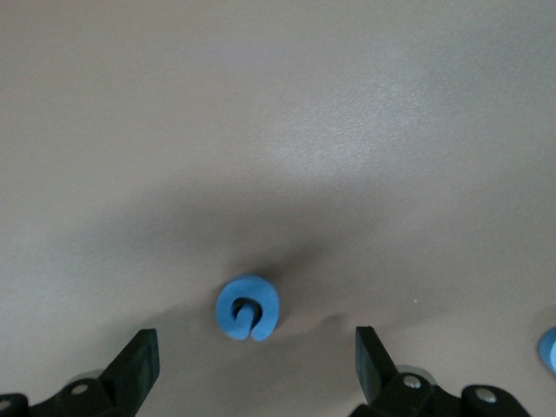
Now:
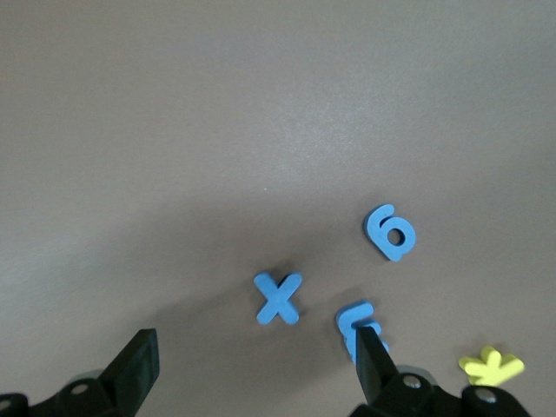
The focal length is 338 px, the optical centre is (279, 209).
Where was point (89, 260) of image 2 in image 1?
[196, 377]
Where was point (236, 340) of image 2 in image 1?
out of view
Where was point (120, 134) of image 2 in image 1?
[236, 232]
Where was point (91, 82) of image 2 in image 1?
[203, 171]
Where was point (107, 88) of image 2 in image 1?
[221, 177]
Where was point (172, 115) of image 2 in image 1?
[300, 211]
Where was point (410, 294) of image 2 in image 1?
out of view
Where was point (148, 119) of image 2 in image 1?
[271, 215]
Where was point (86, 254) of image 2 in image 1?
[193, 370]
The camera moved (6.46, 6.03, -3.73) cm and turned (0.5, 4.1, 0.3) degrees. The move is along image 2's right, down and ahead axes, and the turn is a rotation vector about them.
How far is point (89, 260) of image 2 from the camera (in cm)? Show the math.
In image 1: (196, 377)
Lens distortion: small
Corrected for the turn = (196, 377) rotated by (-0.5, -4.1, -0.3) degrees = (170, 385)
Disparity in y = 385 - 260 = 125 px
Pixels from centre = 385 - 209 = 176 px
Depth = (focal length * move down - pixels from centre * move ahead) / disparity = (338 * 6.03 - 176 * (-3.73)) / 125 = (2038.14 - (-656.48)) / 125 = 2694.62 / 125 = 21.6 cm
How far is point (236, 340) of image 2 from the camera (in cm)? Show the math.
In image 1: out of view, so can't triangulate
Depth: about 21.9 cm
